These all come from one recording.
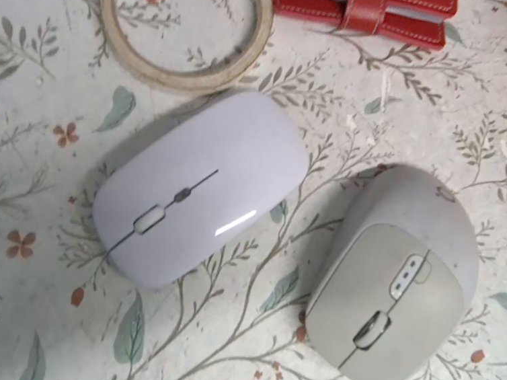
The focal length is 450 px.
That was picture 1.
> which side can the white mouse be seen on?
right
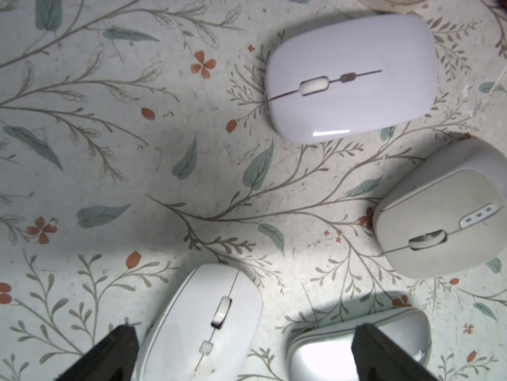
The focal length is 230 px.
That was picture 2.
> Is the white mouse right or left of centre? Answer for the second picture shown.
right
